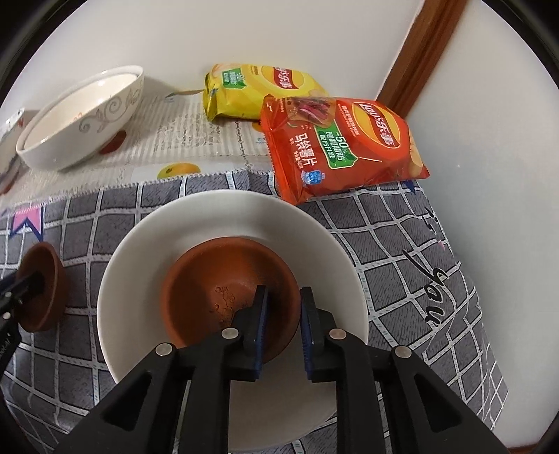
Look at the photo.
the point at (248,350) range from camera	7 cm
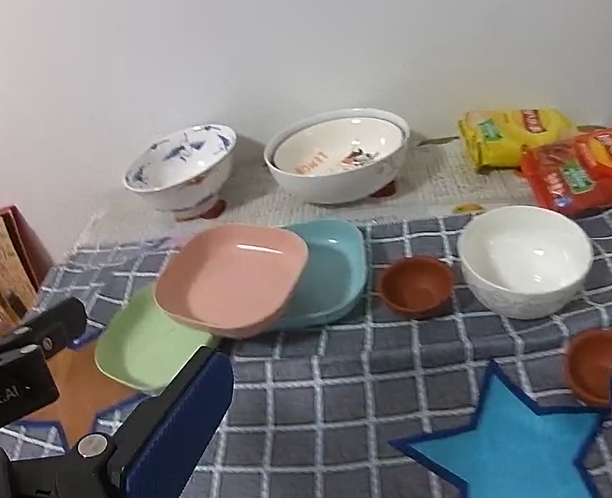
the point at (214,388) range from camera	11 cm
